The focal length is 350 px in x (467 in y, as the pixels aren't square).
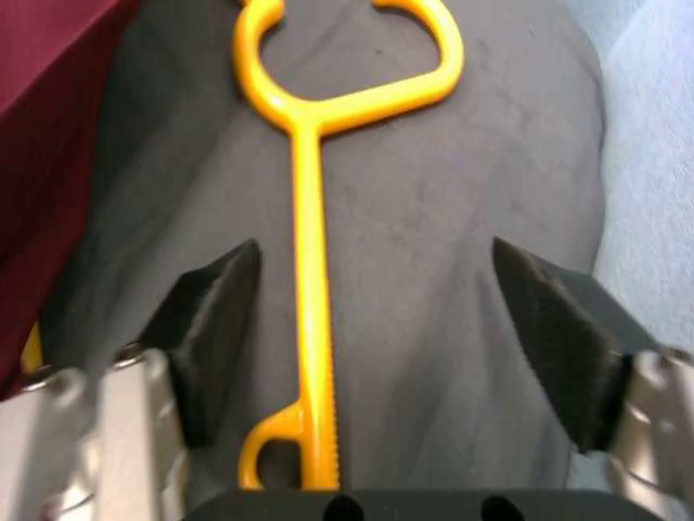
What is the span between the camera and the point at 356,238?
149 mm

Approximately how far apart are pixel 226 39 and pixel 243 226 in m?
0.069

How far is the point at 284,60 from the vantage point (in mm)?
167

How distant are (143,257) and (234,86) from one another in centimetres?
6.7

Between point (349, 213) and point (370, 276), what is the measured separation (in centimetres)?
2.3

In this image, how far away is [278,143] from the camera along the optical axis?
0.152 meters

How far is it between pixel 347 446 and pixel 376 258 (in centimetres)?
5.6

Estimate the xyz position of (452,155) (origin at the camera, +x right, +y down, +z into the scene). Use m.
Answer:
(0.053, -0.039, 0.170)

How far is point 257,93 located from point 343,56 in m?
0.051

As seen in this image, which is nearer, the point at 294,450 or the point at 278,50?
the point at 294,450

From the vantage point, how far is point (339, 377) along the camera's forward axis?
0.433 ft

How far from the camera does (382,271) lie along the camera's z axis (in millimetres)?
146

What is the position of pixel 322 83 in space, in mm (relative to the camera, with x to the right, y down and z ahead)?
(-10, -64, 168)

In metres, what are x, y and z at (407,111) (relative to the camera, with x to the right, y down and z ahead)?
(0.030, -0.054, 0.168)

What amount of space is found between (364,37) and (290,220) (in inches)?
3.52

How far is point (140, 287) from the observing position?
0.419ft

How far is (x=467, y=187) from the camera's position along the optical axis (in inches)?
6.57

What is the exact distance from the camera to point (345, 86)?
0.558 ft

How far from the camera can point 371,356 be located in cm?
13.6
